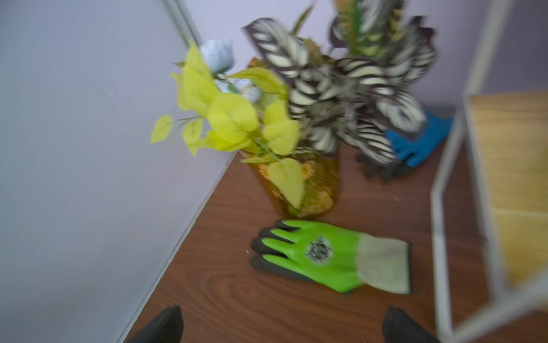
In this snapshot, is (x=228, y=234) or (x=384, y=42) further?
(x=228, y=234)

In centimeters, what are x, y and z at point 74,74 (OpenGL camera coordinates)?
(-30.6, 13.9, -34.2)

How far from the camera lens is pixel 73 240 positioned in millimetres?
332

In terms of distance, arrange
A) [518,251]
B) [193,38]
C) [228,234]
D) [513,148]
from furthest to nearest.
[193,38], [228,234], [513,148], [518,251]

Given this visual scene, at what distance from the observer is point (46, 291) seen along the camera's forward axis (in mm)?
299

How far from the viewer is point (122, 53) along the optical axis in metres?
0.40

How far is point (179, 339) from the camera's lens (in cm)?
8.4

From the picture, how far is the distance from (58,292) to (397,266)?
0.50m

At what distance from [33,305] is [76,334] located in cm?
8.3

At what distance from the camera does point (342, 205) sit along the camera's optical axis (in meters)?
0.37

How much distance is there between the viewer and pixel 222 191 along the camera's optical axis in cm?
49.1

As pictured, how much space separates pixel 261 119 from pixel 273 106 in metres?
0.02

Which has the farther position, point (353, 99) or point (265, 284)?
point (265, 284)

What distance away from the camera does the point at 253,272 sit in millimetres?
336

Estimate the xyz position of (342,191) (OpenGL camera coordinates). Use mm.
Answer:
(129, -36, -392)

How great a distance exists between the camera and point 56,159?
0.32 meters

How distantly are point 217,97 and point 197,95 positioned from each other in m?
0.05

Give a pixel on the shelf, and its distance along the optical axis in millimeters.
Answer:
(442,216), 308 millimeters
